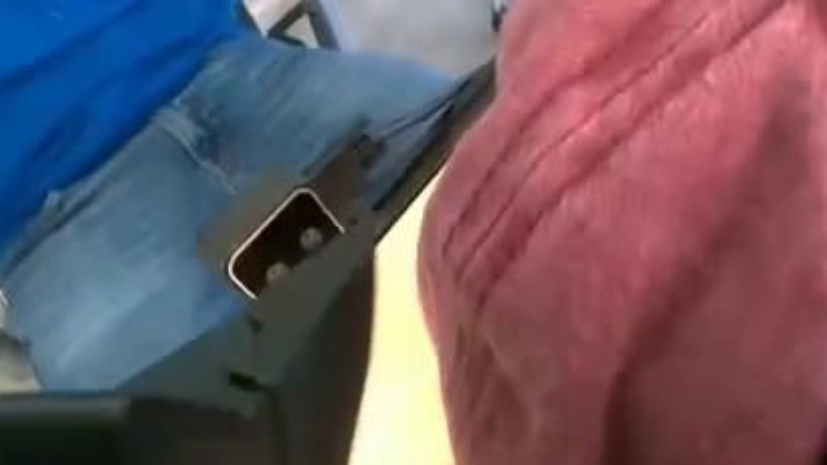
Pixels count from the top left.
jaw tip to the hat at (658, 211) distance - 0.043 m
